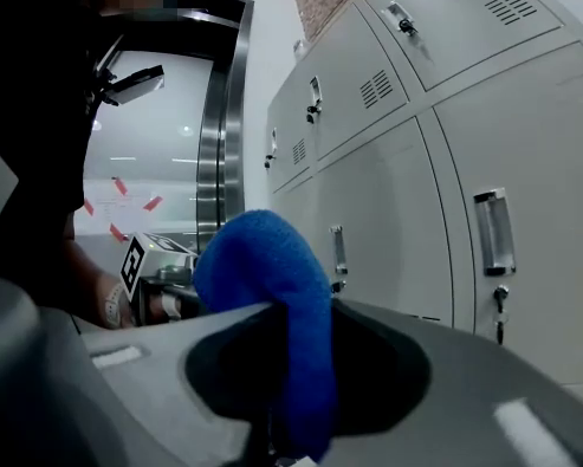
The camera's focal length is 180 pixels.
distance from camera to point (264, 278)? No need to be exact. approx. 10 cm
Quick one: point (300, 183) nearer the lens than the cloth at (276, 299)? no
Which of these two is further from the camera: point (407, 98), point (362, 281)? point (362, 281)
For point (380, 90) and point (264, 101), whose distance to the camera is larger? point (264, 101)
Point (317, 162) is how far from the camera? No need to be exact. approx. 44 cm
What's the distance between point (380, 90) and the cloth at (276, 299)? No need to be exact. approx. 38 cm
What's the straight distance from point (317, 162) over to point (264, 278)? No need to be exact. approx. 41 cm
